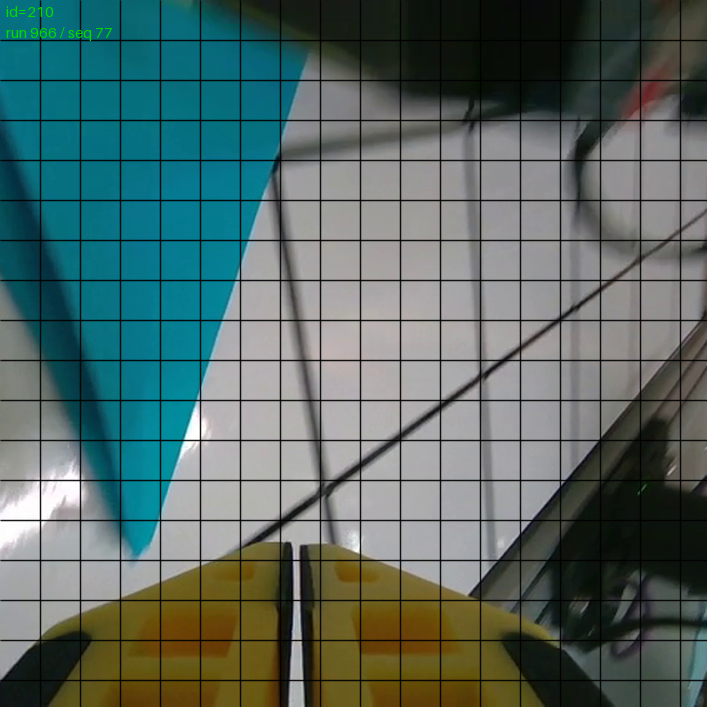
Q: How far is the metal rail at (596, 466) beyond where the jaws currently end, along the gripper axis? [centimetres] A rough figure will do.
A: Close to 23cm.
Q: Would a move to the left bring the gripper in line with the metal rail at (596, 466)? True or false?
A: false
